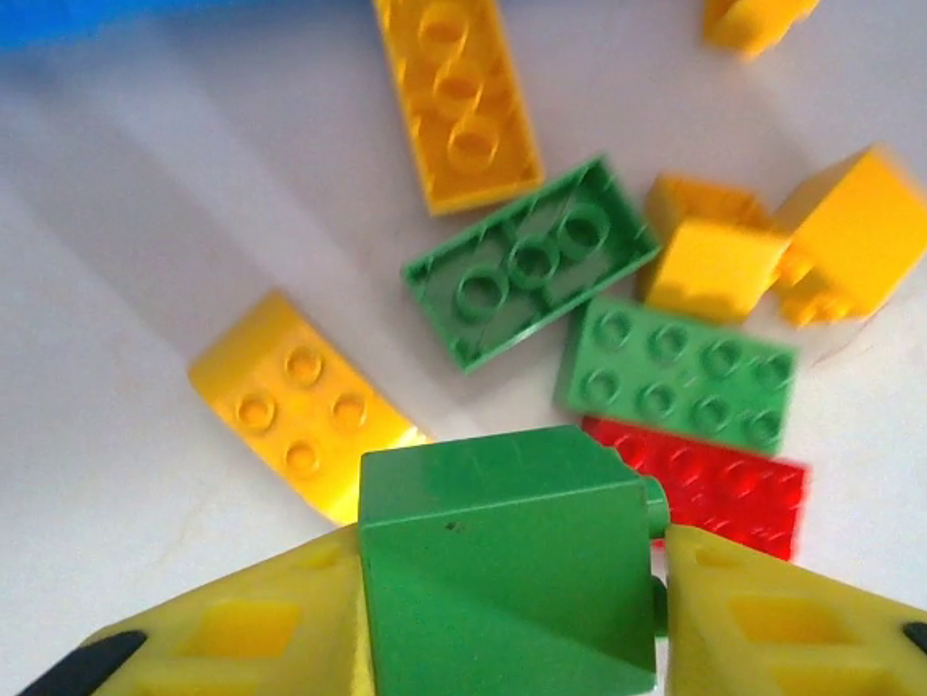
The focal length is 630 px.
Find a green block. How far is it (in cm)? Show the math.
Location: (506, 544)
Endpoints: (366, 590), (649, 559)
Size in pixels = √((649 − 366)² + (590 − 559)²) = 285 px
Physical size ≈ 3.6 cm
Depth = focal length × physical size ÷ size in pixels = 630 × 3.6 ÷ 285 = 8.0 cm
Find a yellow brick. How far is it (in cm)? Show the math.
Location: (459, 92)
Endpoints: (399, 100), (514, 69)
Size in pixels = √((514 − 399)² + (100 − 69)²) = 119 px
Physical size ≈ 3.2 cm
Depth = focal length × physical size ÷ size in pixels = 630 × 3.2 ÷ 119 = 16.9 cm
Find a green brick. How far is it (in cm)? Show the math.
Location: (541, 255)
Endpoints: (431, 322), (631, 203)
Size in pixels = √((631 − 431)² + (322 − 203)²) = 233 px
Physical size ≈ 6.3 cm
Depth = focal length × physical size ÷ size in pixels = 630 × 6.3 ÷ 233 = 17.0 cm
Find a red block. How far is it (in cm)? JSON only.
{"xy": [741, 496], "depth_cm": 17.3}
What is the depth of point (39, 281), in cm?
17.0
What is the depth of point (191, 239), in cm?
17.7
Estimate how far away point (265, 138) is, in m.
0.182
